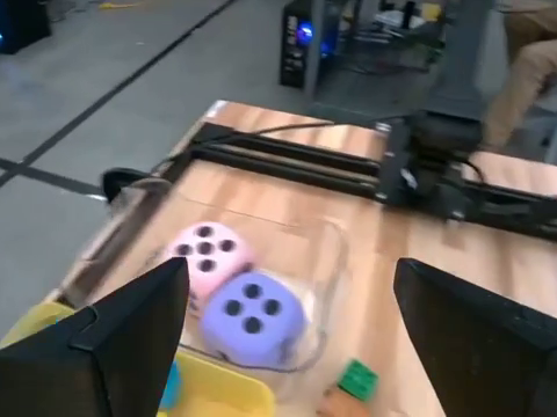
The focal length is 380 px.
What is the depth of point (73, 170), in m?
1.856
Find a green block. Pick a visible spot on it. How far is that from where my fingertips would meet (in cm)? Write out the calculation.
Where the fingertips would meet: at (297, 277), depth ≈ 11.0 cm
Green block: at (359, 380), depth ≈ 36.5 cm
Forward = object depth − fingertip depth = 36.5 − 11.0 = 25.5 cm
Right of the fingertips ≈ 8.4 cm
Down from the fingertips ≈ 14.6 cm
Total distance = √(forward² + right² + down²) = √(25.5² + 8.4² + 14.6²) = 30.6 cm
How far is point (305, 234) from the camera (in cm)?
52.3
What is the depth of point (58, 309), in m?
0.370
